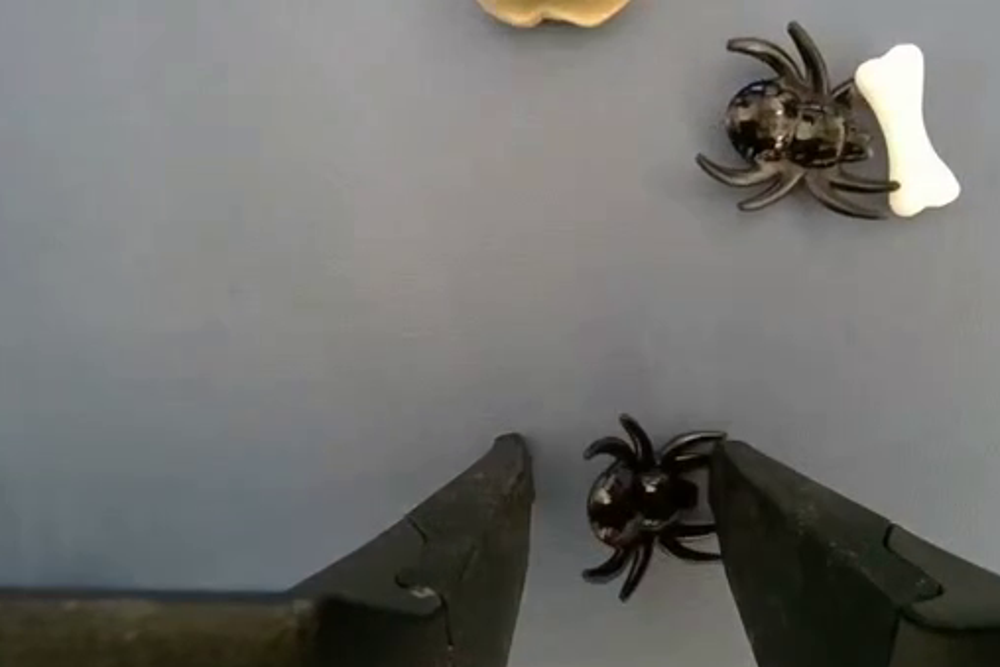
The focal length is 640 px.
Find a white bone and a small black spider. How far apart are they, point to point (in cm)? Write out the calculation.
White bone: at (906, 130), depth ≈ 9.5 cm
Small black spider: at (640, 504), depth ≈ 10.6 cm
Difference across the image ≈ 7.0 cm
Depth difference = 10.6 - 9.5 = 1.1 cm
Distance = √(difference across the image² + depth difference²) = √(7.0² + 1.1²) = 7.1 cm
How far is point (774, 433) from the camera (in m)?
0.106
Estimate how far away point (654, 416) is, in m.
0.107
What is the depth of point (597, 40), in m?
0.100
